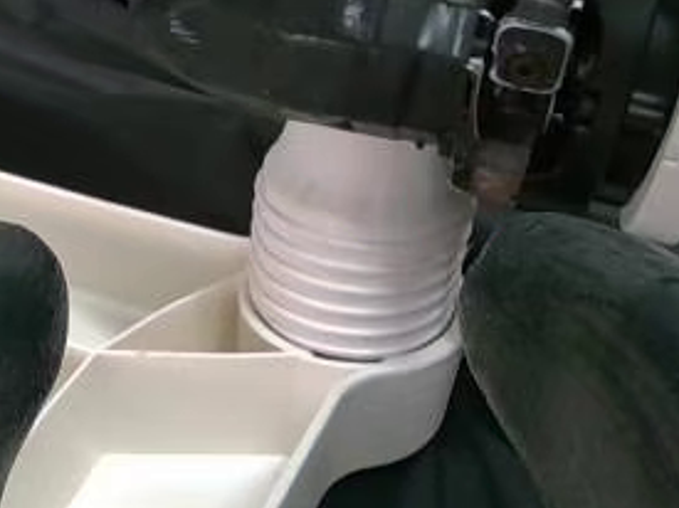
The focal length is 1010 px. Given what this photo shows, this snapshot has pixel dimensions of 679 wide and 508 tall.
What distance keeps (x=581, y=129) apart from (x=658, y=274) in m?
0.106

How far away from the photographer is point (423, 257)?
0.211m

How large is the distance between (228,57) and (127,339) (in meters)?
0.069

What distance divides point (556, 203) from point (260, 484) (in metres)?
0.082

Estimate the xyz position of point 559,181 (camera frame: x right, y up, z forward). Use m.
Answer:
(0.039, 0.014, 0.191)

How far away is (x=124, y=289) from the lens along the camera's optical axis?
256 millimetres

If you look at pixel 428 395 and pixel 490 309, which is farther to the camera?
pixel 428 395

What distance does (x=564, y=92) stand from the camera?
0.591 ft

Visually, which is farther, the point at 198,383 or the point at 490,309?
the point at 198,383

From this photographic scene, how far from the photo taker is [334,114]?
0.595 ft

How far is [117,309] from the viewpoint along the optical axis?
0.256 m

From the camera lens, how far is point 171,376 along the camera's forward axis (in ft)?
0.690

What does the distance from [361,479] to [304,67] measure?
10.2 centimetres

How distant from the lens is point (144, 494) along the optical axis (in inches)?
8.06

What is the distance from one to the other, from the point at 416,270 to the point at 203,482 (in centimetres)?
6.2

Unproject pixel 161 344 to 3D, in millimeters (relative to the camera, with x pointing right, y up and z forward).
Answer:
(-40, -20, 224)

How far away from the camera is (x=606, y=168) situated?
7.30 inches

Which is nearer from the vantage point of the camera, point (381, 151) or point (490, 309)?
point (490, 309)

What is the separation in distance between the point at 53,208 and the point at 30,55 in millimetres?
117

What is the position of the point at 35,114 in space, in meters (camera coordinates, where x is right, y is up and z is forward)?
(-0.102, 0.047, 0.326)

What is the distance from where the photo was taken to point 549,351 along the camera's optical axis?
0.089m
